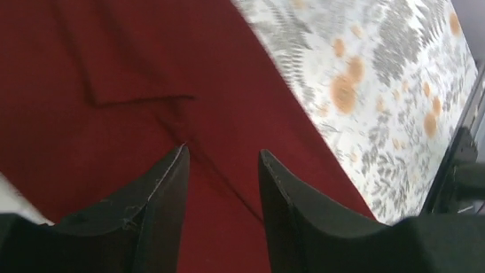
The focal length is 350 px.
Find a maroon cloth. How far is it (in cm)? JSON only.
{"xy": [101, 51], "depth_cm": 23.7}
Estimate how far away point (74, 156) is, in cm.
22.5
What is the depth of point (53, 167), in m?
0.217
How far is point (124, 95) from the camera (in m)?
0.245
